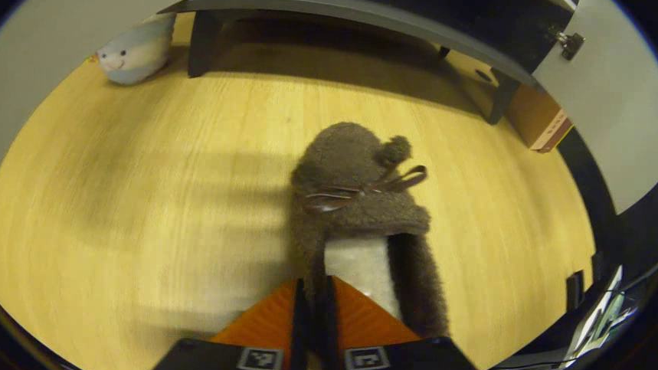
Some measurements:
The depth of the point at (x=307, y=46) is 34.1 cm.
The distance from the camera to the point at (x=239, y=70) is 27.5 cm.
Looking through the camera, the point at (x=267, y=289) is about 16.1 cm away.
From where the picture was taken, the point at (x=449, y=272) is about 19.9 cm away.
Along the camera's viewing axis, the point at (x=224, y=135) is 22.0 cm out.
The range from the camera to the point at (x=140, y=234) is 15.2 cm.
